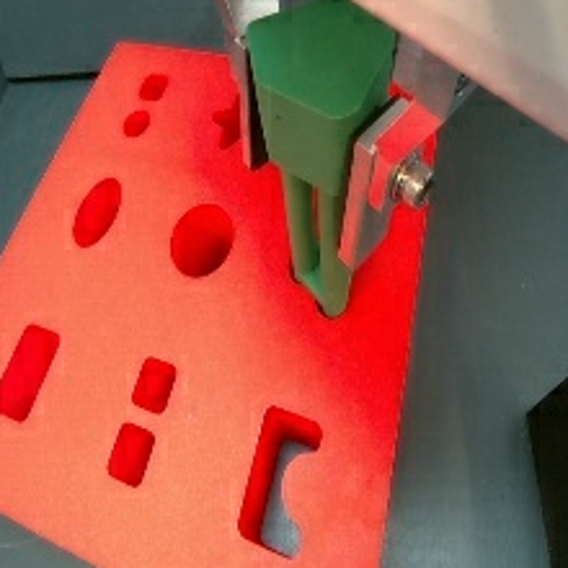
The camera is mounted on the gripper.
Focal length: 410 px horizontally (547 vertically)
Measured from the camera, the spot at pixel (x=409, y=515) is 20cm away.
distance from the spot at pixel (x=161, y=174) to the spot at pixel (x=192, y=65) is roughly 7cm
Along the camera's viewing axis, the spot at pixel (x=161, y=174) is 24cm out.
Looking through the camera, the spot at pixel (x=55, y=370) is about 20cm away.
